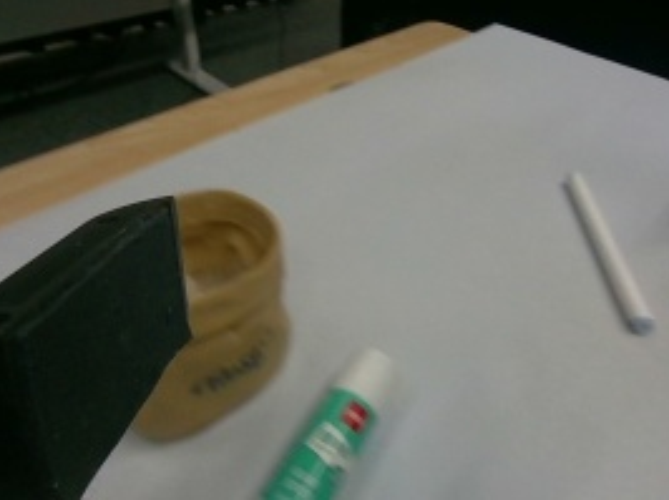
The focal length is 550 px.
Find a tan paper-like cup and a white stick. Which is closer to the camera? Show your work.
Tan paper-like cup: pixel (227, 363), depth ~ 22.0 cm
White stick: pixel (637, 317), depth ~ 29.5 cm
Depths: 22.0 < 29.5
Closer: tan paper-like cup
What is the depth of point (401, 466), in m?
0.230
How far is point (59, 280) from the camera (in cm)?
6.3
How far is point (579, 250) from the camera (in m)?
0.353
